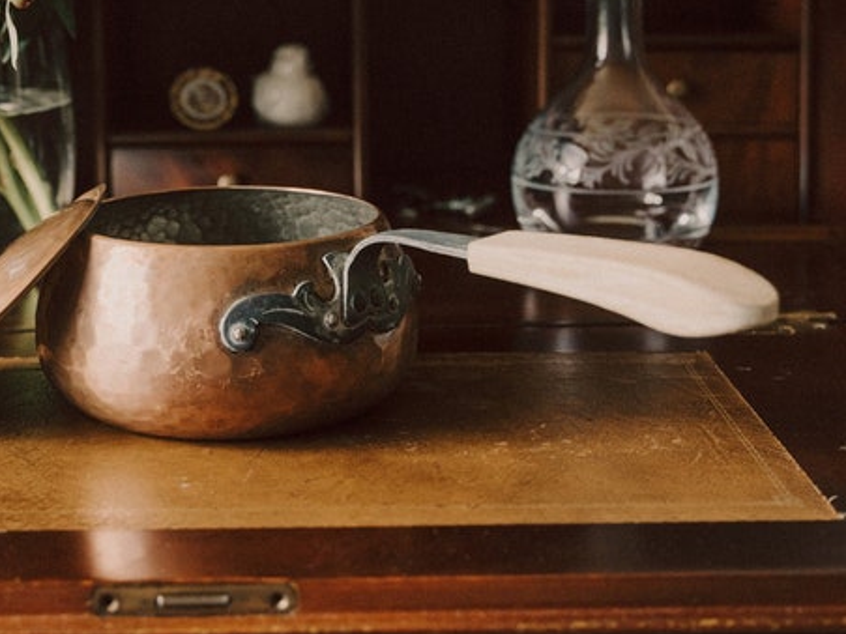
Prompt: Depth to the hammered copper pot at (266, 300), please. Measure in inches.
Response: 48.1 inches

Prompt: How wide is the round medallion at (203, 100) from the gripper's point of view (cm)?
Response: 4.7 centimeters

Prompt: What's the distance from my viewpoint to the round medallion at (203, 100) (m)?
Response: 1.787 meters

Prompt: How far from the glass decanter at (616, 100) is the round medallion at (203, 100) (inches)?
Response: 12.9 inches

